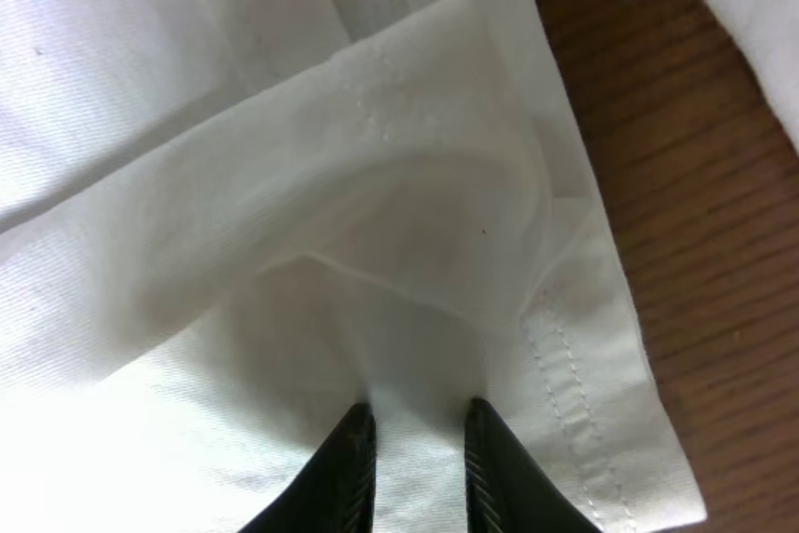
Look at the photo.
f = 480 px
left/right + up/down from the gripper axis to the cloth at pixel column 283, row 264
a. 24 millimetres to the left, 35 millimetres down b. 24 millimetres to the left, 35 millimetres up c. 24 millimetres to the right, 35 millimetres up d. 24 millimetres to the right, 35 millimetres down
b
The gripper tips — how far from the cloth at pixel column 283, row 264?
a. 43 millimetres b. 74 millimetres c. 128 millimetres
a
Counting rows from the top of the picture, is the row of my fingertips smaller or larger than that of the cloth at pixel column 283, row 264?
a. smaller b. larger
b
